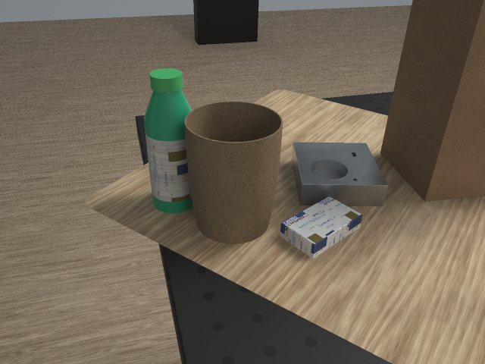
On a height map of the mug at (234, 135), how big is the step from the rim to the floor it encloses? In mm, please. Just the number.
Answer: 105
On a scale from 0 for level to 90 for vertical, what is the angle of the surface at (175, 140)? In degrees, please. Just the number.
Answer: 89
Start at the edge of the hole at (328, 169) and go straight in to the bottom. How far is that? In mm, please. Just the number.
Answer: 12
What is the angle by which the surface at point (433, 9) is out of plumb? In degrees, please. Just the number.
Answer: 0
